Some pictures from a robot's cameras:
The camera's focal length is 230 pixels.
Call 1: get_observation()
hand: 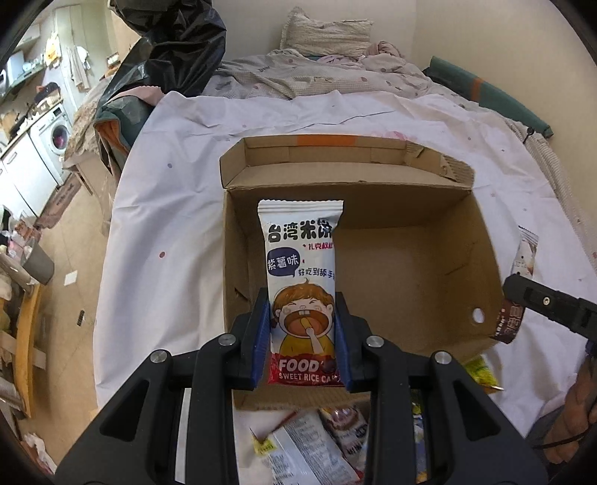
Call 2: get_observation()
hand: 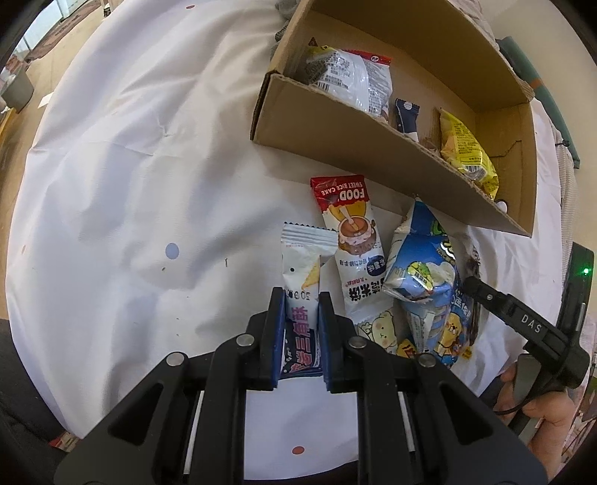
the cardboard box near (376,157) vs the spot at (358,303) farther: spot at (358,303)
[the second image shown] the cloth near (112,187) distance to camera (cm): 12
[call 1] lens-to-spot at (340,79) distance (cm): 66
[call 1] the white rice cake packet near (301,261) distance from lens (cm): 10
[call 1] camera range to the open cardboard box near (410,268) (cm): 28
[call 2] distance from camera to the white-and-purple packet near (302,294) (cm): 10
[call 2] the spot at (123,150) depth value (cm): 12
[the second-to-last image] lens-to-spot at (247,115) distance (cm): 55
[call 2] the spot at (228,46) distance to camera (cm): 16
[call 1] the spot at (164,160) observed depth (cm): 35
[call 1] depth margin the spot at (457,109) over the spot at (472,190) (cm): 39
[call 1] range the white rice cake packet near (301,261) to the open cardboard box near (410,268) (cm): 23
